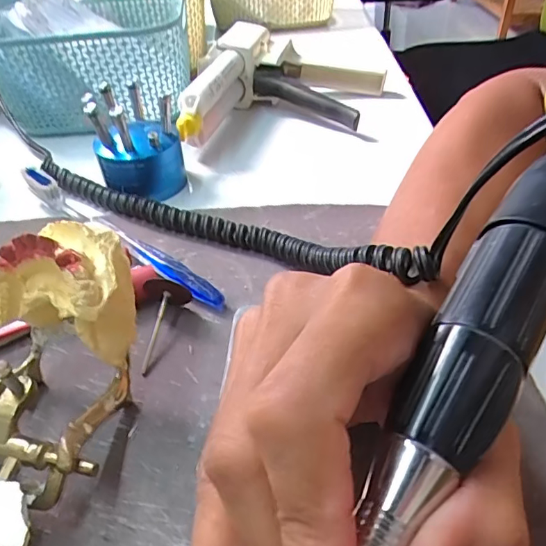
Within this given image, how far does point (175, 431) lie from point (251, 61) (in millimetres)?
327

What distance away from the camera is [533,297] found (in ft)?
0.433

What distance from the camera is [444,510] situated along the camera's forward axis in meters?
0.111

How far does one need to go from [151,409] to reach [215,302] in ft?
0.212

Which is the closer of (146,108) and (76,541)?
(76,541)

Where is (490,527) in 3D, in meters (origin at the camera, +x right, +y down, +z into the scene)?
(0.047, 0.055, 0.109)

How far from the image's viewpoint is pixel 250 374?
4.95 inches

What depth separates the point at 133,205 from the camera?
328mm

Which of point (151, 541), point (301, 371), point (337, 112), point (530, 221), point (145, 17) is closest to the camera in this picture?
point (301, 371)

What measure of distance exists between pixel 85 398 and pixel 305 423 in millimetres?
162

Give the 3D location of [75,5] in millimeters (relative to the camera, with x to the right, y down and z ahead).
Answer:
(-175, -237, 446)

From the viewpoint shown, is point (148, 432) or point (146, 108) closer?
point (148, 432)

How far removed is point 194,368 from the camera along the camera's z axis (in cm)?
24.0

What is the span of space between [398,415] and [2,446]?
14.4 cm

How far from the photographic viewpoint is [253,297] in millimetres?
276

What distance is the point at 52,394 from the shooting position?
0.765 ft

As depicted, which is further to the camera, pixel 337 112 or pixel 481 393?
pixel 337 112

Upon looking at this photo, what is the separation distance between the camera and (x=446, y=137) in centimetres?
28.6

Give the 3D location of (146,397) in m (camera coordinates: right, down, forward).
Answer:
(-0.057, 0.057, 0.229)

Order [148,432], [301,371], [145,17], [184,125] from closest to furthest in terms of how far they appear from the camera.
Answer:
1. [301,371]
2. [148,432]
3. [184,125]
4. [145,17]

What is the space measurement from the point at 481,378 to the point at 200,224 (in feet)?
0.718

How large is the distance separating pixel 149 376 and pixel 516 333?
0.548ft

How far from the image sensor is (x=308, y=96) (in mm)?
423
